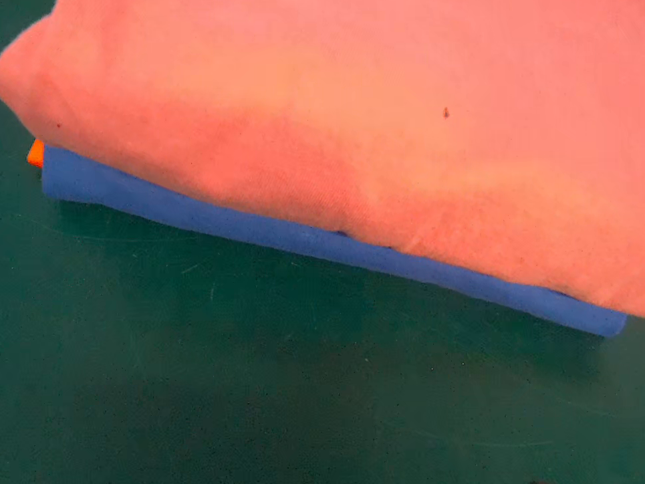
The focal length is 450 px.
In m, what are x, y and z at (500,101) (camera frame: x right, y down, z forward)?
(0.056, -0.042, 0.147)

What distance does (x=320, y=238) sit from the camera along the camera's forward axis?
0.169 metres

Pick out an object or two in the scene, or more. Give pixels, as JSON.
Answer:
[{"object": "orange t-shirt", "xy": [36, 152]}, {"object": "blue t-shirt", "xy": [282, 230]}]

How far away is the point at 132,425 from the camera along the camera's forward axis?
0.491ft

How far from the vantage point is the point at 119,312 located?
0.551 feet

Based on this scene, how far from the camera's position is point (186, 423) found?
0.153 metres

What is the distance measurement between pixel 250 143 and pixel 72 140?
0.054 metres

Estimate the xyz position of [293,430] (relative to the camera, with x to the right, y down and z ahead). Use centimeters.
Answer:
(-1.1, 6.1, 15.6)

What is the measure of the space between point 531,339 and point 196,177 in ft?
0.467

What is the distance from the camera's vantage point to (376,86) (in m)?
0.134

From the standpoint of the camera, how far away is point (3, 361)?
154 mm

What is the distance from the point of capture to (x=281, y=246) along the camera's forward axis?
0.177 meters

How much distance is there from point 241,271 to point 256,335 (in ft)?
0.086

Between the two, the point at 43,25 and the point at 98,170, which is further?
the point at 98,170

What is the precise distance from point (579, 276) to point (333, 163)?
0.091 metres

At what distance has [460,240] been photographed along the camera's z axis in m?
0.149

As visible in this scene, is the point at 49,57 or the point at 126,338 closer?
the point at 49,57
